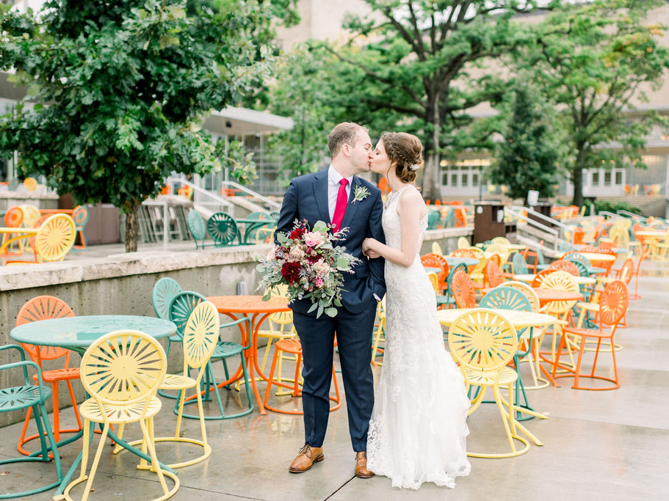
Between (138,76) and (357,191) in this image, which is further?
(138,76)

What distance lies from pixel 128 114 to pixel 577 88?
99.5 feet

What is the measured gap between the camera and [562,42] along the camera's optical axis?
26.7 m

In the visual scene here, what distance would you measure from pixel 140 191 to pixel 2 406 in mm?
4254

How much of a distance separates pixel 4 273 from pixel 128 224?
3217 mm

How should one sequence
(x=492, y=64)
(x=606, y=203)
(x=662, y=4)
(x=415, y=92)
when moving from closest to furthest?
(x=415, y=92)
(x=662, y=4)
(x=606, y=203)
(x=492, y=64)

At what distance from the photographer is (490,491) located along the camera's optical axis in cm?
379

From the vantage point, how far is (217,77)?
7.29 metres

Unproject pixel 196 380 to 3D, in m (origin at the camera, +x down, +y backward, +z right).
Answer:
(0.87, -4.46, -0.93)

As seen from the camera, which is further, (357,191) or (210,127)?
(210,127)

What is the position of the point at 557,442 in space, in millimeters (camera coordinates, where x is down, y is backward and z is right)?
(1366, -4666, 1580)

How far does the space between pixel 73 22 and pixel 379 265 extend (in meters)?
5.12

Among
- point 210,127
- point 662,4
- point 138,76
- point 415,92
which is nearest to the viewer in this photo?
point 138,76

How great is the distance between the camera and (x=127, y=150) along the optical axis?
22.0ft

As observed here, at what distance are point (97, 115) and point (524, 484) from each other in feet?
18.0

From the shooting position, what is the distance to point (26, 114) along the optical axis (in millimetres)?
7290

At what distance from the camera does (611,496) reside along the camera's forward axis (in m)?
3.73

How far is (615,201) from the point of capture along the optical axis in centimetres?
4816

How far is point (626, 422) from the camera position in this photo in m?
5.15

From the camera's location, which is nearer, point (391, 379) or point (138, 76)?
point (391, 379)

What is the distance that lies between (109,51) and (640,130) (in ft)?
121

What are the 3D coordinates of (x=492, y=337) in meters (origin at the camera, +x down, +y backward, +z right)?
(0.58, -4.40, 1.05)

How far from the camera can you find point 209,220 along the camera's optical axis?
11416mm
